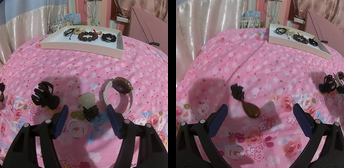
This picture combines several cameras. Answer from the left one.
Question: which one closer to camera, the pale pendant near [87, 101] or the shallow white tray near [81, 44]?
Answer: The pale pendant.

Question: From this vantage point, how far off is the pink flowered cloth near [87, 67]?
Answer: 20.7 centimetres.

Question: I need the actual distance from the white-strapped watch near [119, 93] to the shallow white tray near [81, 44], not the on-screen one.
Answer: 18.2 centimetres.

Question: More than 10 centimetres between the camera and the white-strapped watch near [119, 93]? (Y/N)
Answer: Y.

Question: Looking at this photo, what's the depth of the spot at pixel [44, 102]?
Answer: 12.2 centimetres.

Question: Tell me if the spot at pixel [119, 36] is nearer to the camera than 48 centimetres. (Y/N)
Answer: Y.

